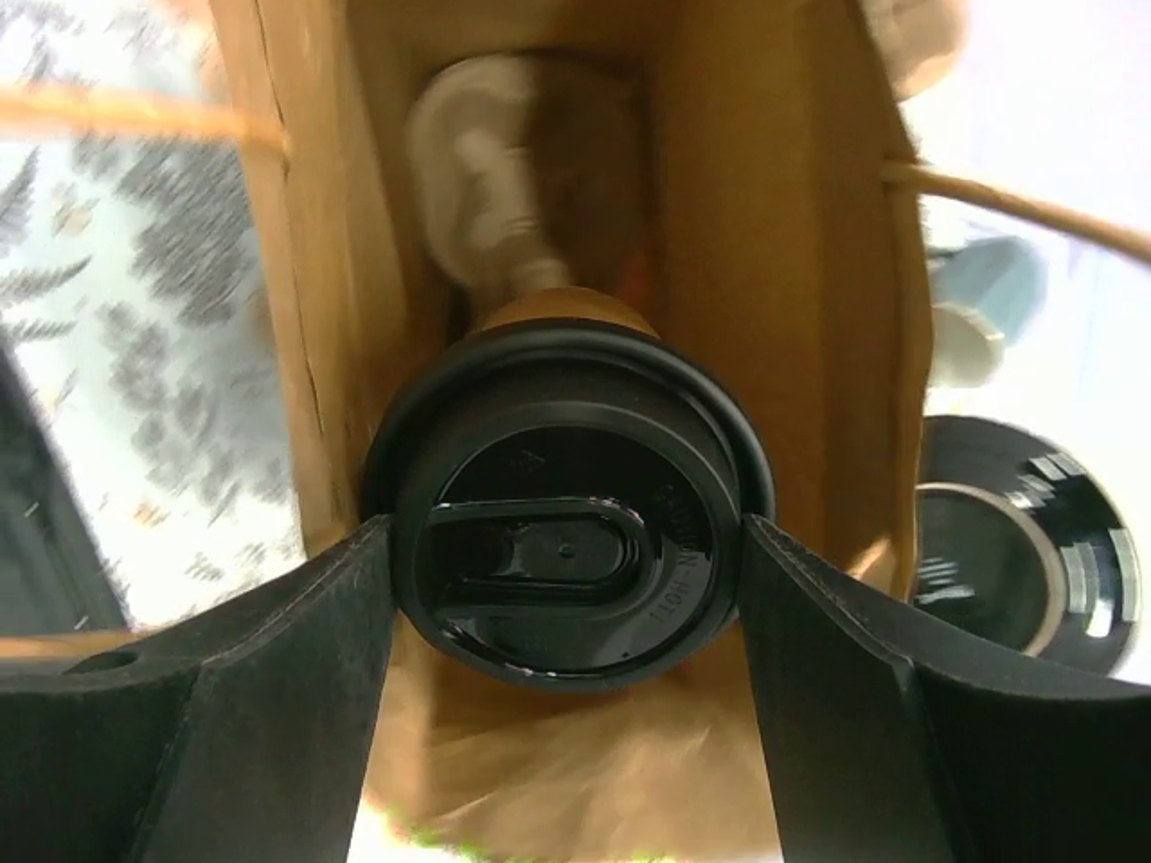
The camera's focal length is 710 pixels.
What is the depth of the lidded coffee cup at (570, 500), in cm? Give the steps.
Real span ≈ 7.5 cm
Edge pixels: (392, 561), (757, 438)
Span in pixels = √((757 − 392)² + (561 − 438)²) = 385 px
Distance = focal length × real span ÷ span in pixels = 710 × 7.5 ÷ 385 = 13.8 cm
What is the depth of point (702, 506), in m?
0.13
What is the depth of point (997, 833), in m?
0.06
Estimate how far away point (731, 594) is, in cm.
14.4
